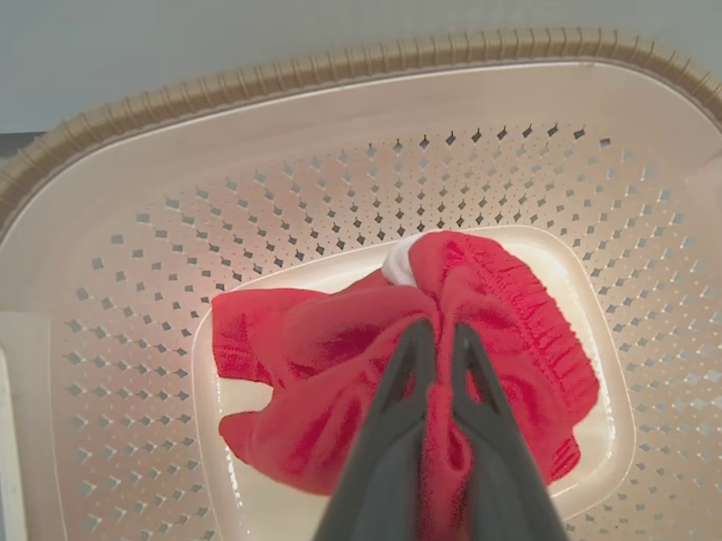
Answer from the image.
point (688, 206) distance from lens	183 mm.
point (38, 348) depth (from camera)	197 mm.
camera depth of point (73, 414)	209 mm.
